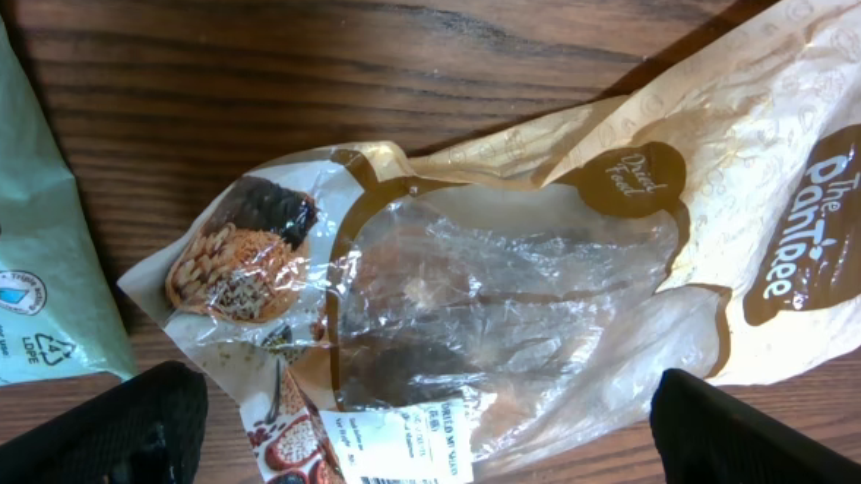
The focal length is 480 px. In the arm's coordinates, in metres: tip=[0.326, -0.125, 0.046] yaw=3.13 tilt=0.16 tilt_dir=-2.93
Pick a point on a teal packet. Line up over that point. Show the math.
Teal packet: at (37, 318)
Spot straight below the gripper: (408, 330)
Offset right in the picture ≈ -0.086 m
Offset up in the picture ≈ 0.003 m
Picture right, in the arm's axes = (cos(yaw), sin(yaw)) = (cos(3.13), sin(3.13)) = (-1.000, 0.012)
Picture up, in the arm's axes = (-sin(yaw), cos(yaw)) = (-0.012, -1.000)
Move = offset right × picture right + offset up × picture up = -0.086 × (-1.000, 0.012) + 0.003 × (-0.012, -1.000) = (0.086, -0.004) m
New position = tip + move = (0.326, -0.125) + (0.086, -0.004) = (0.412, -0.129) m
Length of the move = √(0.086² + (-0.004)²) = 0.086 m
Already lined up (within 0.02 m)? 0.086 ≥ 0.02, so no
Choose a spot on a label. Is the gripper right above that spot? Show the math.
Label: at (404, 445)
Spot straight below the gripper: (408, 330)
Offset right in the picture ≈ -0.001 m
Offset up in the picture ≈ -0.036 m
Picture right, in the arm's axes = (cos(yaw), sin(yaw)) = (cos(3.13), sin(3.13)) = (-1.000, 0.012)
Picture up, in the arm's axes = (-sin(yaw), cos(yaw)) = (-0.012, -1.000)
Move = offset right × picture right + offset up × picture up = -0.001 × (-1.000, 0.012) + (-0.036) × (-0.012, -1.000) = (0.001, 0.036) m
New position = tip + move = (0.326, -0.125) + (0.001, 0.036) = (0.327, -0.089) m
Length of the move = √(0.001² + 0.036²) = 0.036 m
Lined up (within 0.02 m)? 0.036 ≥ 0.02, so no
